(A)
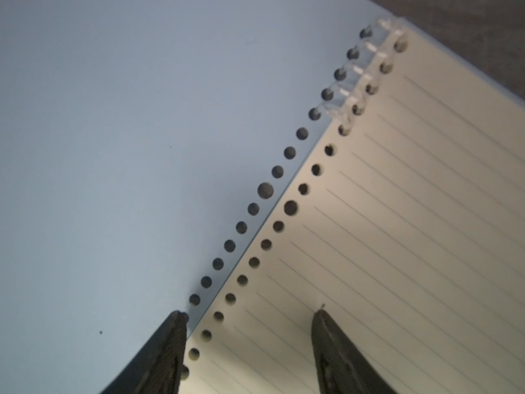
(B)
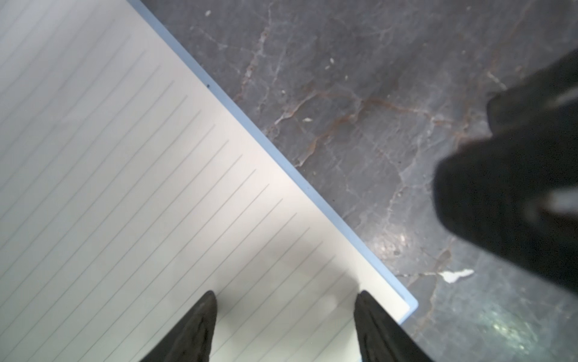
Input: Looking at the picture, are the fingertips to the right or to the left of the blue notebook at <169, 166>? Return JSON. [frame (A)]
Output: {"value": "right"}
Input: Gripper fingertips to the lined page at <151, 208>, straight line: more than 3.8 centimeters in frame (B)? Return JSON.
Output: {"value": true}
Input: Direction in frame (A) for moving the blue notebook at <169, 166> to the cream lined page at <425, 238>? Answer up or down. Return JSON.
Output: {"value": "down"}
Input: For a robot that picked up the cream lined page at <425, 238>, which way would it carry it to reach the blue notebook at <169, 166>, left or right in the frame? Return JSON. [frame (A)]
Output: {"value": "left"}
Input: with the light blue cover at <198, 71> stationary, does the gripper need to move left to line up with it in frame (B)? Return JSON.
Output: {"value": true}
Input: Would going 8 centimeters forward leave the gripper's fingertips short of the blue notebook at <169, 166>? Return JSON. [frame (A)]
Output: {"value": false}
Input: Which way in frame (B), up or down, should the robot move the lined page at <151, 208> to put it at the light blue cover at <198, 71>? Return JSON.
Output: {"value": "up"}
